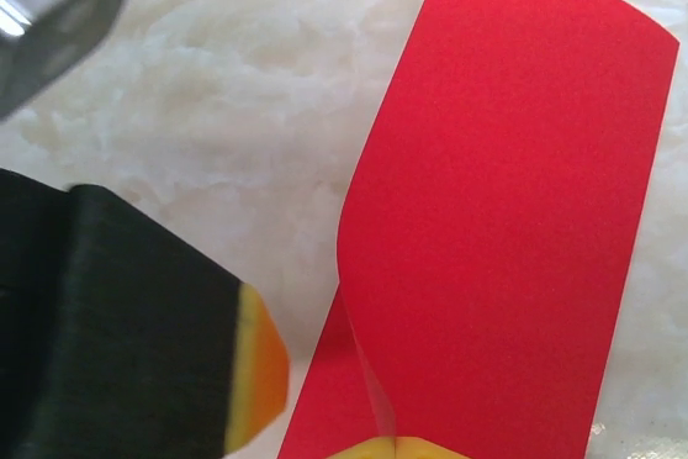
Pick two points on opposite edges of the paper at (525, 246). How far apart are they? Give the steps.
Real size ≈ 10.3 cm
Edge pixels: (345, 203), (627, 271)
Size in pixels = √((627 − 345)² + (271 − 203)²) = 290 px
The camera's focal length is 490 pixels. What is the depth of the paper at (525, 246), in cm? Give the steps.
Depth = focal length × real size ÷ size in pixels = 490 × 10.3 ÷ 290 = 17.4 cm
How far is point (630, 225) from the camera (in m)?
0.166
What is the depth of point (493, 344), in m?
0.162
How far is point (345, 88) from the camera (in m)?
0.200
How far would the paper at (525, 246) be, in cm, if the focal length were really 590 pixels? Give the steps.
Depth = focal length × real size ÷ size in pixels = 590 × 10.3 ÷ 290 = 21.0 cm
